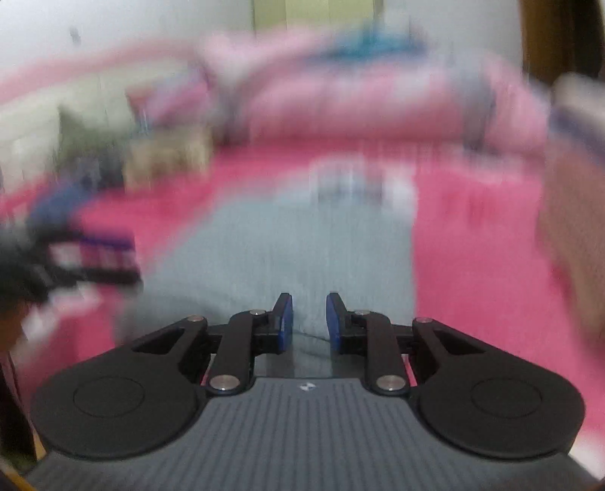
### Need depth of point (470, 100) from the camera. In centimetres, please. Just the number.
53.5

### How far back from the lens is point (453, 65), in centimetres? Just the number.
55.6

### Can you measure point (453, 65) to point (470, 100), in centimetres? Just the number.
11.6

